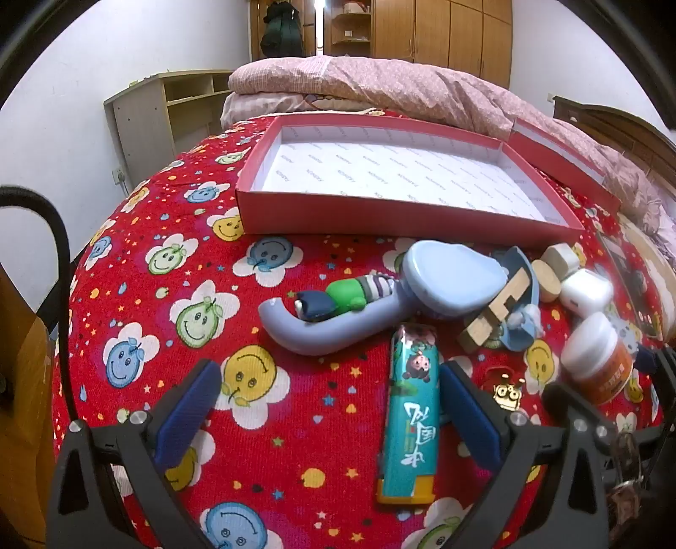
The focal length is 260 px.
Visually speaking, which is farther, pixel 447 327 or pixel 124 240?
pixel 124 240

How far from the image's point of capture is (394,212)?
5.43 inches

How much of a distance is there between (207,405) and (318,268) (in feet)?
0.30

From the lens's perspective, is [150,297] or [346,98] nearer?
[150,297]

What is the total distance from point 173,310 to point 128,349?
0.04 metres

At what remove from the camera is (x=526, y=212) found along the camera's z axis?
7.65 inches

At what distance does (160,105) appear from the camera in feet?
2.59

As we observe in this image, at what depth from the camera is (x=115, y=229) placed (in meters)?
0.17

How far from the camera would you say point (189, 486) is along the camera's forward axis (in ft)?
0.24

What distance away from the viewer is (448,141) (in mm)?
244

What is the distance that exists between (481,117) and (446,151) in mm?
549

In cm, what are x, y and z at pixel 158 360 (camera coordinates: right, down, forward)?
(-8.6, 3.7, 10.8)

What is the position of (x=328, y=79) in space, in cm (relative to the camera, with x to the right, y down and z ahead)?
(0.2, -59.6, 56.2)

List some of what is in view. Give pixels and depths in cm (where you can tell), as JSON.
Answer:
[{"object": "blue scoop-shaped toy", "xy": [338, 313], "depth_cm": 11.2}, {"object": "empty red box", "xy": [380, 207], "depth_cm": 13.6}, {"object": "teal lighter", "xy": [412, 406], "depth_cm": 9.1}, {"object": "pink quilt", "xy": [380, 85], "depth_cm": 56.9}, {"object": "wooden shelf", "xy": [169, 110]}]

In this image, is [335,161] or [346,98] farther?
[346,98]

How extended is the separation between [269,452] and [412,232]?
0.14m

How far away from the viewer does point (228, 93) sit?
1.44 metres

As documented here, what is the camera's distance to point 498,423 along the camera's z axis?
6.1 cm
